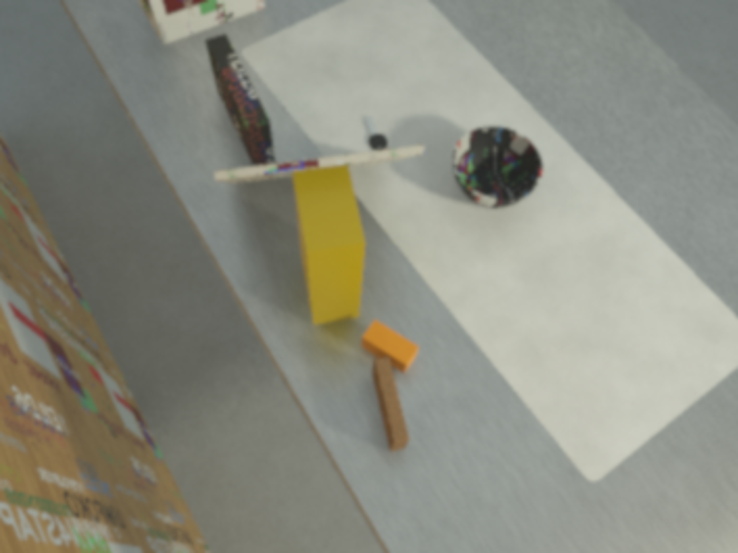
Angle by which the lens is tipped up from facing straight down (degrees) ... 27
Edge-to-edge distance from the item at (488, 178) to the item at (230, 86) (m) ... 0.172
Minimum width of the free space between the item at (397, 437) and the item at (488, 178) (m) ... 0.181
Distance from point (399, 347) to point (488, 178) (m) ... 0.217
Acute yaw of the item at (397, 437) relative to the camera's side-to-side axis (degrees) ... 77
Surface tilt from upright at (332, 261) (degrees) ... 0
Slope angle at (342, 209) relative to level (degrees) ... 0
